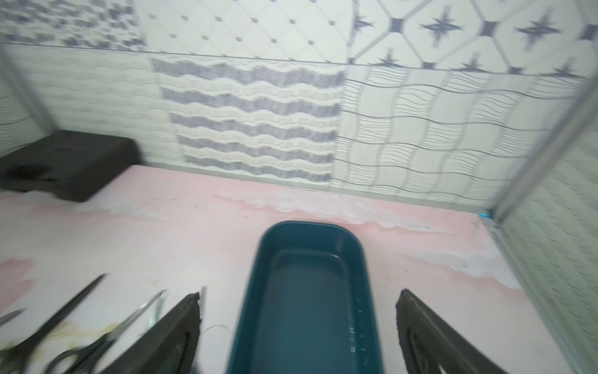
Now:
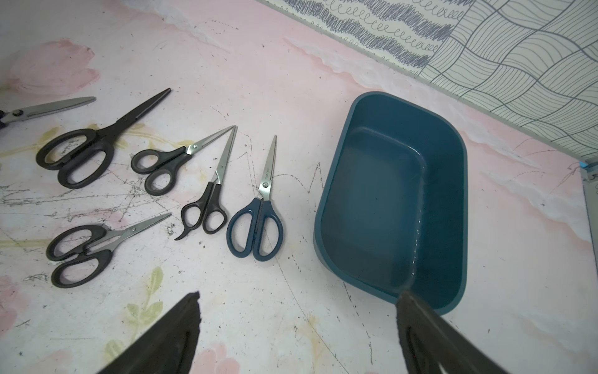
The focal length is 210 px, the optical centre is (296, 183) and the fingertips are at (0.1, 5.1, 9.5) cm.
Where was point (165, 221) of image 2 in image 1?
out of view
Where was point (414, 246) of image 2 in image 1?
[352, 355]
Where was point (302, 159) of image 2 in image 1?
[231, 302]
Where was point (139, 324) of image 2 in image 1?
out of view
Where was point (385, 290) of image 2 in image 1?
out of view
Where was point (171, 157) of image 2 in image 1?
[90, 351]
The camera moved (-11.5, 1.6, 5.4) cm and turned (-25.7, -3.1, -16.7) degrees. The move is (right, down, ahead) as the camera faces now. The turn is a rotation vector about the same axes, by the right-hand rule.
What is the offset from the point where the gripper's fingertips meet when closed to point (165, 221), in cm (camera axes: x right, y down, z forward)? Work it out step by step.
Same point in image 1: out of view, so can't triangulate
Estimated depth ~ 25.4 cm
Right of the camera ~ -15.8 cm
Down from the camera ~ 4.3 cm
Offset = (right, down, depth) - fingertips = (-15.8, 4.3, 25.4) - (0.1, 5.1, 9.5) = (-15.9, -0.8, 15.9) cm
Would closing now pinch that exact spot? no
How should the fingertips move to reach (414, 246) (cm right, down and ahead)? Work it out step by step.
Same point in image 1: (352, 355)
Lens distortion: small
Without the rotation = (352, 355) rotated by (25.7, 3.1, 16.7) degrees = (321, 243)
Disparity in x = 321 - 414 = -93 px
Pixels from centre = 321 - 296 = 25 px
Depth = (focal length * move right - pixels from centre * move ahead) / disparity = (210 * (-11.5) - 25 * 5.4) / (-93) = (-2415 - 135) / (-93) = -2550 / (-93) = 27.4 cm
Right of the camera ~ 15.4 cm
Down from the camera ~ 7.7 cm
Offset = (right, down, depth) - fingertips = (15.4, 7.7, 27.4) - (0.1, 5.1, 9.5) = (15.3, 2.6, 17.9) cm
Would closing now pinch that exact spot? no
